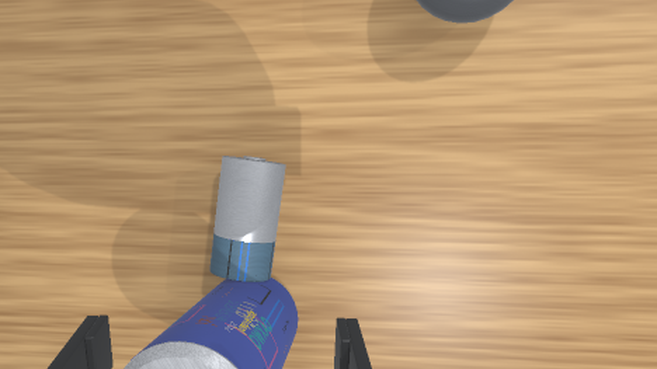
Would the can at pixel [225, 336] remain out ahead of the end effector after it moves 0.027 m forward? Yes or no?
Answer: Yes
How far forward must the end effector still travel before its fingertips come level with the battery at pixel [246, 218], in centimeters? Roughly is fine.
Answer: About 13 cm.
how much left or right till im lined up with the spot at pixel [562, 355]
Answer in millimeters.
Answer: For the spot at pixel [562, 355]: 167 mm right.
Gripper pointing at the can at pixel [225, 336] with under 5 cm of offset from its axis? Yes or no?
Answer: Yes
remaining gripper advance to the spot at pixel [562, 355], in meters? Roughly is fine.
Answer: That'd be 0.13 m.
